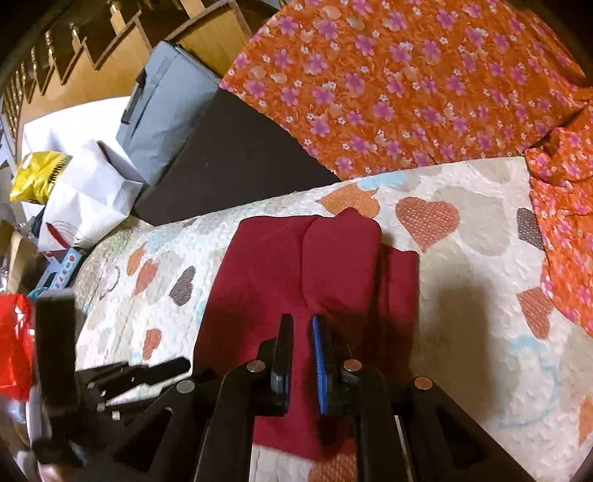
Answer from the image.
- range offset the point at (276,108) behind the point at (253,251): 64 mm
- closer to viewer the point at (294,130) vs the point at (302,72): the point at (302,72)
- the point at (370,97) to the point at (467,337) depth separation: 108 mm
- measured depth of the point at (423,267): 223 mm
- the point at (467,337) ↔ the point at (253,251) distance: 245 mm
